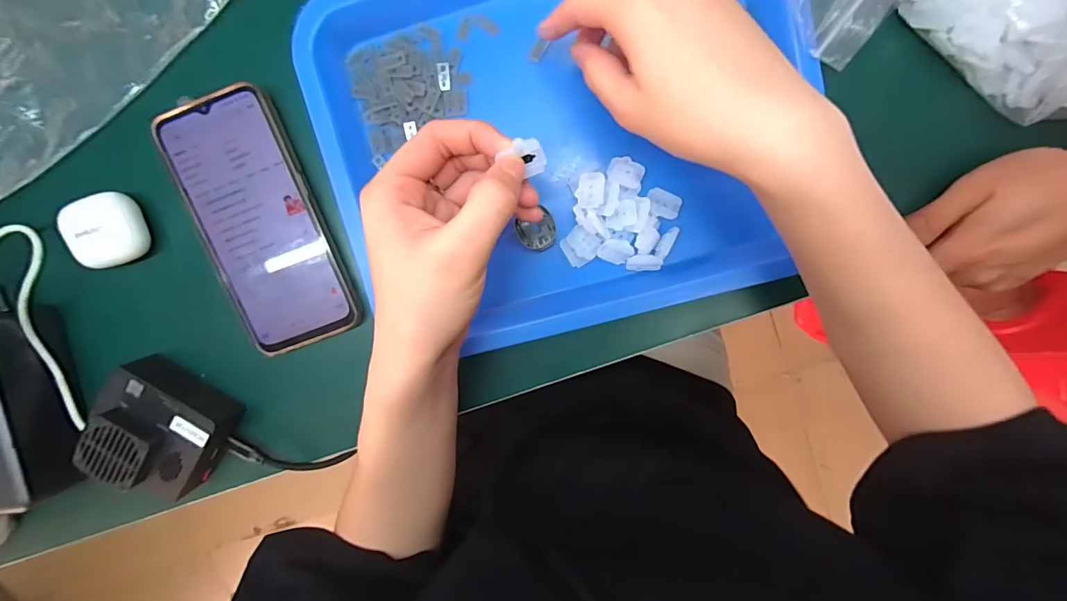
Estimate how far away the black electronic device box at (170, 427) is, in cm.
31.3
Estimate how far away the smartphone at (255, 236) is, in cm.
30.5
